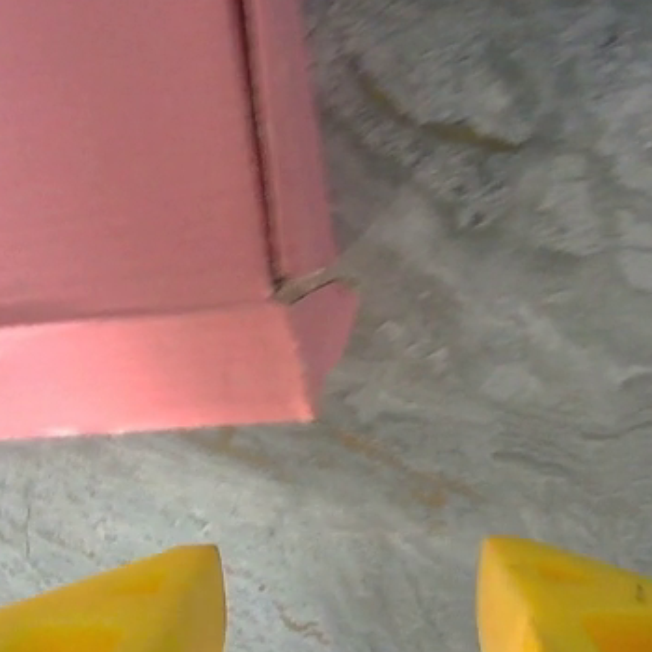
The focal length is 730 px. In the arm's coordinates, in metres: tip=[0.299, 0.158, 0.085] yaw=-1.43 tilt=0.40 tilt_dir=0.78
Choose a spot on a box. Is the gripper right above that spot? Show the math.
Box: at (36, 211)
Where the gripper would land: (427, 418)
Offset right in the picture ≈ -0.073 m
Offset up in the picture ≈ 0.048 m
Picture right, in the arm's axes = (cos(yaw), sin(yaw)) = (cos(-1.43), sin(-1.43)) = (0.140, -0.990)
Picture up, in the arm's axes = (-sin(yaw), cos(yaw)) = (0.990, 0.140)
Move = offset right · picture right + offset up · picture up = -0.073 · (0.140, -0.990) + 0.048 · (0.990, 0.140) = (0.037, 0.079) m
Target = tip + move = (0.299, 0.158) + (0.037, 0.079) = (0.336, 0.237) m
Distance to move = √(0.037² + 0.079²) = 0.087 m
Lined up (within 0.02 m)? 0.087 ≥ 0.02, so no
